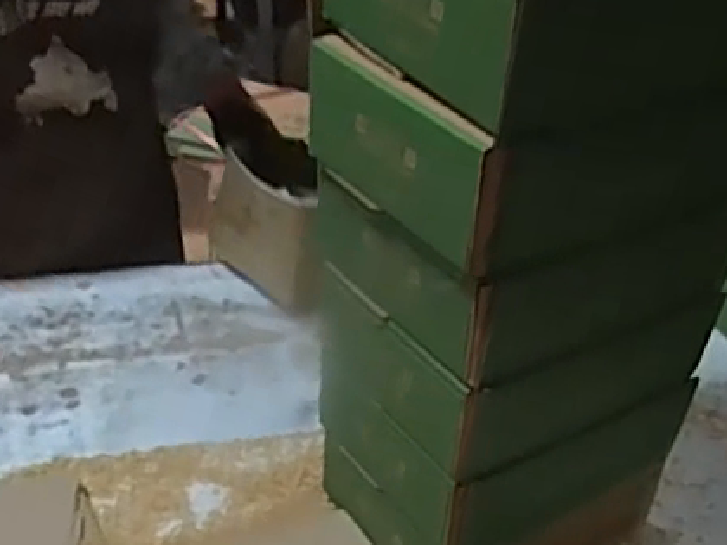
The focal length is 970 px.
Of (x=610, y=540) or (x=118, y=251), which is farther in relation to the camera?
(x=118, y=251)

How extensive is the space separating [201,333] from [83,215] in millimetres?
214

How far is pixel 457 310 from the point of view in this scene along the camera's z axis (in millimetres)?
618

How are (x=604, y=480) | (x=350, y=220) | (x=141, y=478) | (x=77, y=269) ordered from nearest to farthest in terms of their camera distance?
1. (x=350, y=220)
2. (x=604, y=480)
3. (x=141, y=478)
4. (x=77, y=269)

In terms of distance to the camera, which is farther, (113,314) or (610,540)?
(113,314)

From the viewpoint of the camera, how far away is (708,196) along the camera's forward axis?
0.654 metres

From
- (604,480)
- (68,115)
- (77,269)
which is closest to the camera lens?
(604,480)

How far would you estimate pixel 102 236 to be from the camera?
1230 mm

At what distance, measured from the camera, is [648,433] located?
0.799m

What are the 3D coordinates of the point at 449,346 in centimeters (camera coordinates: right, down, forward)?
(5.7, 4.9, 63.9)

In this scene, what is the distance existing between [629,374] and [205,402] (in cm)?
47.3

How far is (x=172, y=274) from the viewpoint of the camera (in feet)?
3.935

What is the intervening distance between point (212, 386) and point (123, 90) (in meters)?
0.344

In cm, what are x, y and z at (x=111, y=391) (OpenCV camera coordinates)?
(-26.1, 12.4, 101.8)

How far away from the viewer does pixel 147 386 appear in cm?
103.0

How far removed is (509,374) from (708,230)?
0.581 feet

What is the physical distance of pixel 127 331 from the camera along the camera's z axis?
1104 mm

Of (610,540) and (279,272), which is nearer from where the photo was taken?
(610,540)

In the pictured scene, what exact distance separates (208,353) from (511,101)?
2.110 feet

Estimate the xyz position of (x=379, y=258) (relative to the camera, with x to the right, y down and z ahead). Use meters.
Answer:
(0.012, -0.009, 0.680)

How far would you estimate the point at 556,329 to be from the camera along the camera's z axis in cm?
64.8

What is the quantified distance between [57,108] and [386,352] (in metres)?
0.542

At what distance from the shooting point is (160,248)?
133.1 cm
